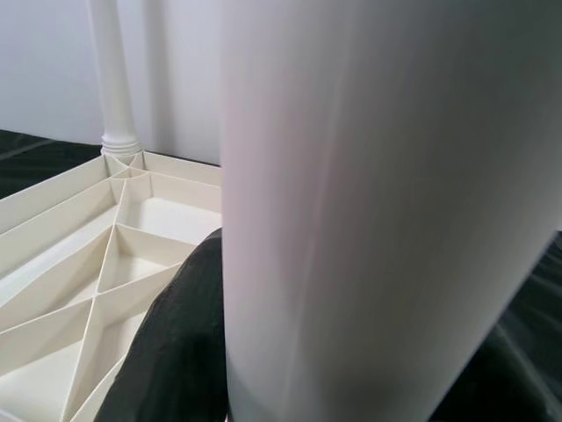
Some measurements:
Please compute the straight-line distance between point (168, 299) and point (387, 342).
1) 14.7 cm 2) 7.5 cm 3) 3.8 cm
3) 3.8 cm
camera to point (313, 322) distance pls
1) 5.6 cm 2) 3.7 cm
1) 5.6 cm
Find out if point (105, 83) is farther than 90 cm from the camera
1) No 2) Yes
1) No
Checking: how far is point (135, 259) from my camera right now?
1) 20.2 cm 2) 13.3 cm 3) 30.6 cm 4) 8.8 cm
3) 30.6 cm
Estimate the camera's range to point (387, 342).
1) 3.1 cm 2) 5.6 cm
2) 5.6 cm
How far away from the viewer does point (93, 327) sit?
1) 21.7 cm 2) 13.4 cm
1) 21.7 cm
